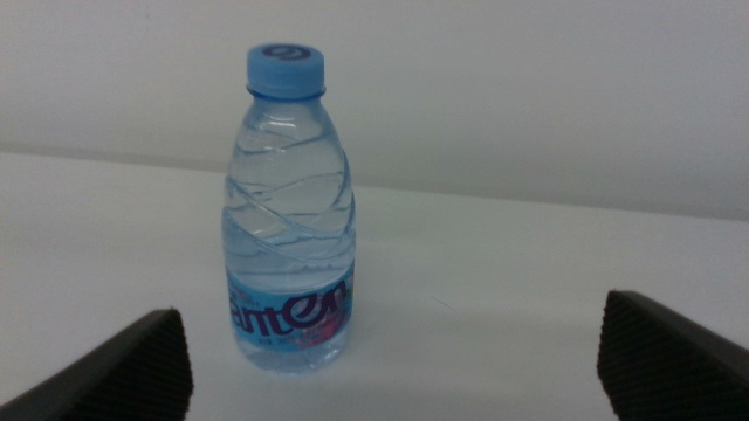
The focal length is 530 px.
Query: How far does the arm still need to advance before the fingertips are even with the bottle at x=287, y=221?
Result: 0.102 metres
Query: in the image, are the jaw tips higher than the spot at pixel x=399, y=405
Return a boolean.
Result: True
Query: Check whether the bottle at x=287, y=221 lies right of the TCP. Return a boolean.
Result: False
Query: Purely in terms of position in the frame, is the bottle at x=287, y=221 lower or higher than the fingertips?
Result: Higher
